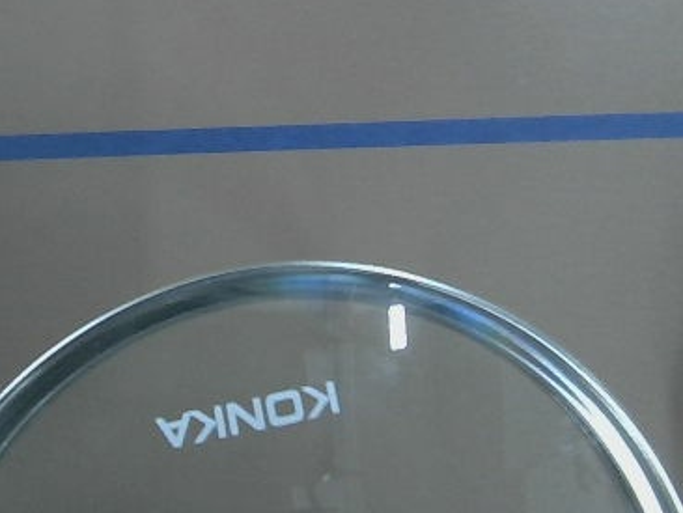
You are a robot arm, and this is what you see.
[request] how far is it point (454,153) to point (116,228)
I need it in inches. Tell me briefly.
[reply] The Euclidean distance from point (454,153) to point (116,228) measures 5.3 in.
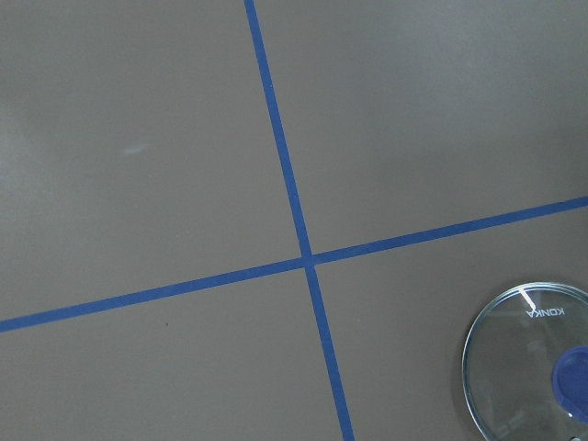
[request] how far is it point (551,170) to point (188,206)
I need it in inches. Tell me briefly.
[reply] The Euclidean distance from point (551,170) to point (188,206) measures 14.6 in.
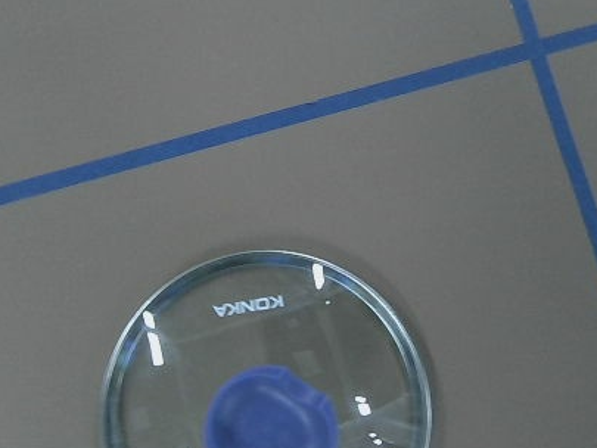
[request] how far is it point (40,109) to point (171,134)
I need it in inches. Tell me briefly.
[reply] The Euclidean distance from point (40,109) to point (171,134) measures 2.8 in.
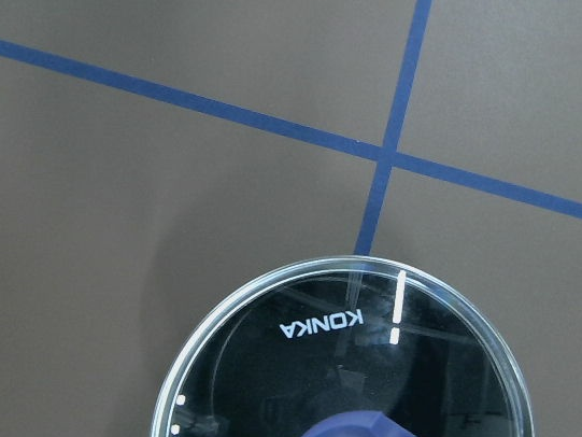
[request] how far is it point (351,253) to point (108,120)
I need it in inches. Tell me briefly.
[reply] The Euclidean distance from point (351,253) to point (108,120) measures 7.0 in.
